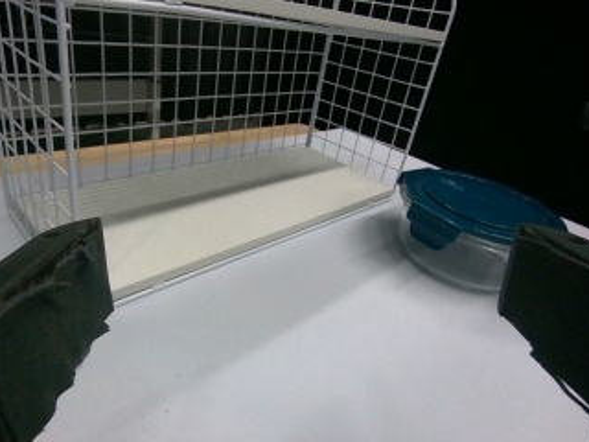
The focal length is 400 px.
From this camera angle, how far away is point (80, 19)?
144.1 centimetres

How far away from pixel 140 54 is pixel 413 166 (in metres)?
1.430

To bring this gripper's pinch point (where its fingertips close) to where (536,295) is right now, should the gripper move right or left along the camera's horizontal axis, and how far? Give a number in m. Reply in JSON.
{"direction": "right", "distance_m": 0.047}

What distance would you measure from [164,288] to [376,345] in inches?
6.33

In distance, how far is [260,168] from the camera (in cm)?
49.6

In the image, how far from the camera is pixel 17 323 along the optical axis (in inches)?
2.23

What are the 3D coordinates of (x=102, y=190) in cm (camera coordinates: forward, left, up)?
(37.5, 18.7, 2.9)

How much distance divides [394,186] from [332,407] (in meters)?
0.348

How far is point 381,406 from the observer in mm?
245

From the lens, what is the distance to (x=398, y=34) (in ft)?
1.223

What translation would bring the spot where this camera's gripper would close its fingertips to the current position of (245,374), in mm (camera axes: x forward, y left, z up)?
(130, 32, -87)

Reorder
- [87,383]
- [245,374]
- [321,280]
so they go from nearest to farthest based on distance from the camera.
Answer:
[87,383], [245,374], [321,280]

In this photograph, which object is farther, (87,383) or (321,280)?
(321,280)

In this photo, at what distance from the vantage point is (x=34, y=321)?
60 mm

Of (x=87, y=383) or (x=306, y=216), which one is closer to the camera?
(x=87, y=383)

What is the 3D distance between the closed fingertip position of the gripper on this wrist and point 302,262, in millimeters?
250

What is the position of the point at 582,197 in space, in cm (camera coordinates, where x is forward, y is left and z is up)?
(66.7, -45.9, 3.7)

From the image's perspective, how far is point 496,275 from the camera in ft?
1.230

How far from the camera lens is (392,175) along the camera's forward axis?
0.605m

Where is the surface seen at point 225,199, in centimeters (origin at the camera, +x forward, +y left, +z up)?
(40.8, 7.2, 2.2)

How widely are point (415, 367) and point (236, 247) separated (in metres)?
0.166

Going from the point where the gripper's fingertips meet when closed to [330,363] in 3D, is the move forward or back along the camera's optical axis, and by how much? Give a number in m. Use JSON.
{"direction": "forward", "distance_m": 0.152}

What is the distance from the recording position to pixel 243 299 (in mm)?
304

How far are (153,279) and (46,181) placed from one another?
0.187 metres

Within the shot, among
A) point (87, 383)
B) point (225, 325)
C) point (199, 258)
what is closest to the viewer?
point (87, 383)

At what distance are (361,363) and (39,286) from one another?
24.2 centimetres

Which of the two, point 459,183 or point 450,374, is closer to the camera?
point 450,374
